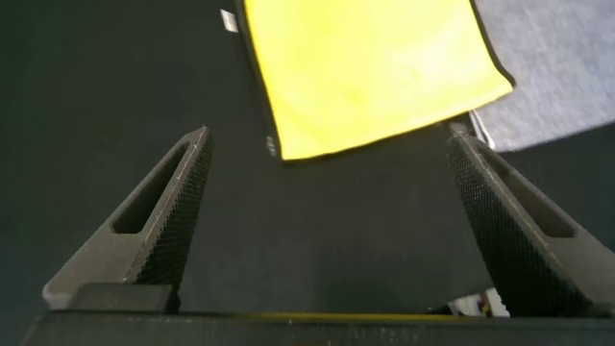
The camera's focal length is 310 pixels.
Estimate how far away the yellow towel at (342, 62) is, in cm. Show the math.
Real size ≈ 28.6 cm
Edge pixels: (264, 83), (479, 27)
Size in pixels = √((479 − 264)² + (83 − 27)²) = 222 px
Depth = focal length × real size / size in pixels = 310 × 28.6 / 222 = 39.9 cm
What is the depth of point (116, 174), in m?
0.36
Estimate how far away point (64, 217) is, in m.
0.35
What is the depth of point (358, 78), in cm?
38.0
